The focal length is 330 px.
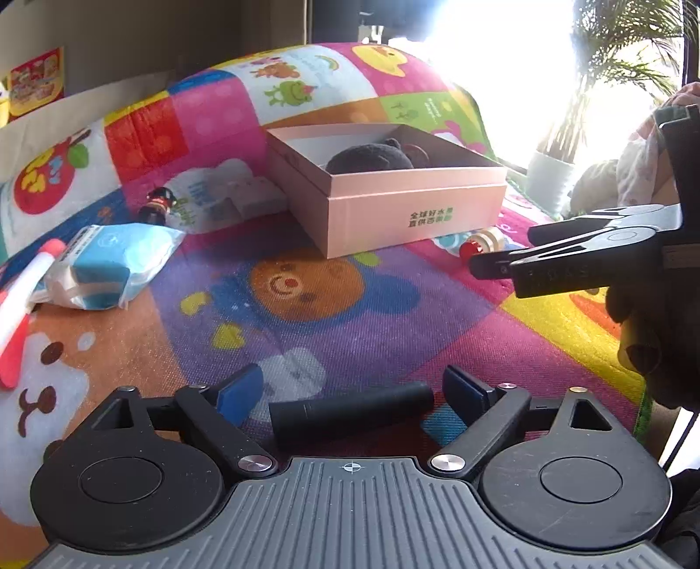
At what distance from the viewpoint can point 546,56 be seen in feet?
4.850

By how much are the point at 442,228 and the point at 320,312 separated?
0.497 feet

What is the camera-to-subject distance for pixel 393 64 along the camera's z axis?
49.6cm

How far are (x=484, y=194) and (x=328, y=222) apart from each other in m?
0.162

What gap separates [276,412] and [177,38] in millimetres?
1265

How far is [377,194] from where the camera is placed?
0.238 meters

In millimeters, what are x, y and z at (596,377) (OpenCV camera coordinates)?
(162, 58, 168)

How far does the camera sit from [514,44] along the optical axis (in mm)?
1600

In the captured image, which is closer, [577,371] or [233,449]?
[233,449]

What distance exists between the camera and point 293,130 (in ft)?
1.185

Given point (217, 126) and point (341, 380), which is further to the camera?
point (217, 126)

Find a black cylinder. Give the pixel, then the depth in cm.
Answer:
(350, 409), 12.7 cm

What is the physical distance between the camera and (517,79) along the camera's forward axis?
1.761 metres

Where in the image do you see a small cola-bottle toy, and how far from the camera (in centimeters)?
(158, 203), 28.0 centimeters

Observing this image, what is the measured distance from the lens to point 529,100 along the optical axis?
5.814 ft

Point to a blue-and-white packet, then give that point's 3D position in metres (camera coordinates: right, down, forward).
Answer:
(109, 262), at (-0.160, -0.018, 0.171)

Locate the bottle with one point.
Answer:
[481,243]

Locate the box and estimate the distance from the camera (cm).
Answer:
(393, 210), 25.3 cm

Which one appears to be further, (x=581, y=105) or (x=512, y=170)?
(x=512, y=170)

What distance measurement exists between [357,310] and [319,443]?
10.2cm

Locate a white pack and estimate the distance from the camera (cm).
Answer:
(260,198), 30.8 cm

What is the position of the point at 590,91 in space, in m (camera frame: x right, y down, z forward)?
(1.269, -1.063, 1.164)

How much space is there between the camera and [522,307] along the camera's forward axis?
8.80 inches
